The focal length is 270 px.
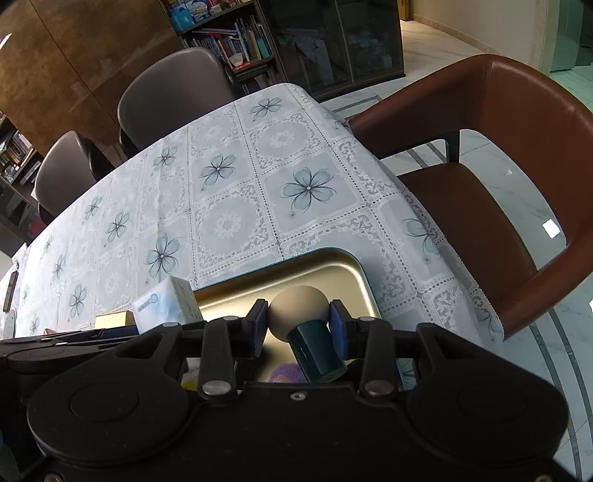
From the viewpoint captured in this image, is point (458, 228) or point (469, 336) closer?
point (469, 336)

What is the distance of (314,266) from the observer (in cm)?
32.0

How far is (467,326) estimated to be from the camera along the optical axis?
0.798ft

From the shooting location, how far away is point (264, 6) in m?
1.152

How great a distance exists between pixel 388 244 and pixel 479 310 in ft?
0.592

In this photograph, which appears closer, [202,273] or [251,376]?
[251,376]

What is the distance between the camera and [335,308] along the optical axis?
126 mm

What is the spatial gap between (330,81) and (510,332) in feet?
6.291

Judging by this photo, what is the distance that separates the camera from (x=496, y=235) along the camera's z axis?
0.586 metres

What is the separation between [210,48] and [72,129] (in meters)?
0.996

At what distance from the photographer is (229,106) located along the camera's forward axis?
59.1cm

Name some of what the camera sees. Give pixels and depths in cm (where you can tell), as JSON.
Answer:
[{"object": "bookcase", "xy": [237, 37], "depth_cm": 129.0}, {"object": "sponge-tipped applicator", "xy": [304, 319], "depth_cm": 13.0}, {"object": "bench", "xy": [237, 208], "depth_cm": 41.3}, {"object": "wood-panelled wall", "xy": [74, 67]}, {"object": "dark glass-fronted cabinet", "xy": [341, 41]}, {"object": "floor", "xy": [432, 46], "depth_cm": 188.2}]

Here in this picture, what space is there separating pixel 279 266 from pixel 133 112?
3.556 ft

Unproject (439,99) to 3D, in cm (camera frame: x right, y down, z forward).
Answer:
(33.2, -33.6, 53.2)

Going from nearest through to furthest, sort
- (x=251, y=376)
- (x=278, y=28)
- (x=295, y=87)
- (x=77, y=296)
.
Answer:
(x=251, y=376) → (x=77, y=296) → (x=295, y=87) → (x=278, y=28)

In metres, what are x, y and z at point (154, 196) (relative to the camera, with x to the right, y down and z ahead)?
(-0.289, -0.092, 0.498)

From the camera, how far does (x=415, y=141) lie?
62.6 centimetres

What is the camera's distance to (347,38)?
1.457 metres
